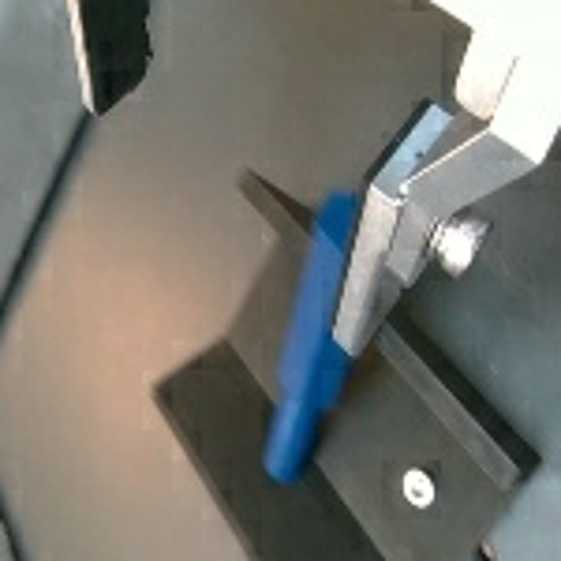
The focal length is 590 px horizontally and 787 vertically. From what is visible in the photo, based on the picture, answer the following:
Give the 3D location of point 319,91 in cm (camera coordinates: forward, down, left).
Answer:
(27.0, -6.3, -1.7)

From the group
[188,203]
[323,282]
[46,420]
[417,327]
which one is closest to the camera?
[323,282]

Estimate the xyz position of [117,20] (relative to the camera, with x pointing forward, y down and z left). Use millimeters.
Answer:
(150, -51, 43)

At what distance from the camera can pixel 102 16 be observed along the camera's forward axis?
5.75 inches

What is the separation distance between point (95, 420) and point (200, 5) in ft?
0.589

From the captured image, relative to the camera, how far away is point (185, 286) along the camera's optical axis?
295 millimetres

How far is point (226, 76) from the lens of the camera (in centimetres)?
29.7

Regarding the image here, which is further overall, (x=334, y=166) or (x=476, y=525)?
(x=334, y=166)

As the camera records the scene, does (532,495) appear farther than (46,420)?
No

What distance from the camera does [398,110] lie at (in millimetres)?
251

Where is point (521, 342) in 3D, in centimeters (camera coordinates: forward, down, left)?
(21.8, 1.7, -8.4)

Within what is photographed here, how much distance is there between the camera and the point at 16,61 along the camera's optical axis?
32.8 cm

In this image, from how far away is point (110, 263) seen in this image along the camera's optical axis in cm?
32.4

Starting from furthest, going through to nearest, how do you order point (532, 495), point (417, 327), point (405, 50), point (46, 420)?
1. point (46, 420)
2. point (405, 50)
3. point (417, 327)
4. point (532, 495)

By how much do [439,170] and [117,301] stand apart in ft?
0.801

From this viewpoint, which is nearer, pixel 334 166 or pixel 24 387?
pixel 334 166

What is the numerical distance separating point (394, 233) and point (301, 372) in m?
0.083

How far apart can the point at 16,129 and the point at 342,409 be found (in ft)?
0.769

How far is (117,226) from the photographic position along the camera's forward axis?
1.061 ft

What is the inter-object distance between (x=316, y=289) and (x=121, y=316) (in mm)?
172

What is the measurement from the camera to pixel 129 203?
0.321 metres

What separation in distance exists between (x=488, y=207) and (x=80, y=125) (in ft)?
0.779

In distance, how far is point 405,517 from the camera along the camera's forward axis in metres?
0.222
